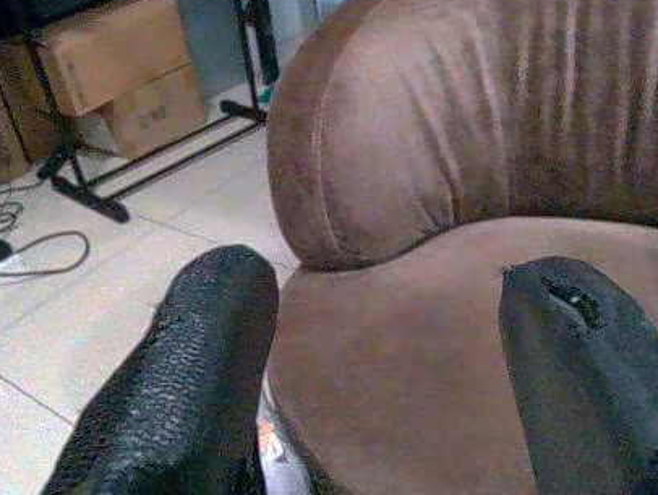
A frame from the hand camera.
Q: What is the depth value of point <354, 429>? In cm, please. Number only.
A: 65.1
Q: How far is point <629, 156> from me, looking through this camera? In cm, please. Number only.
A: 84.0
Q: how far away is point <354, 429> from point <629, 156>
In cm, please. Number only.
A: 50.5
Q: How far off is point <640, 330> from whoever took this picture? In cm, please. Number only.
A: 7.2
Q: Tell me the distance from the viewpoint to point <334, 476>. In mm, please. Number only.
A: 643
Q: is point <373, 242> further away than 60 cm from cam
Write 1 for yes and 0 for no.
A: 1
